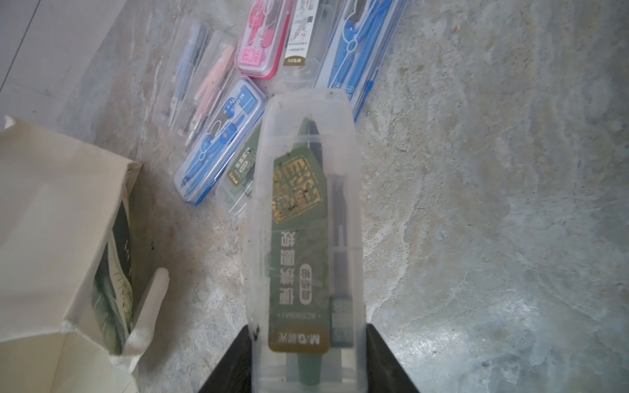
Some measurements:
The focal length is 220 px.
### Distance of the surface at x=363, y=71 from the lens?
7.6 in.

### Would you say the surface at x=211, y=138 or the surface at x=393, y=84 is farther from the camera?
The surface at x=211, y=138.

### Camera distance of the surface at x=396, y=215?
7.4 in.

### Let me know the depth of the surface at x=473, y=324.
6.5 in.

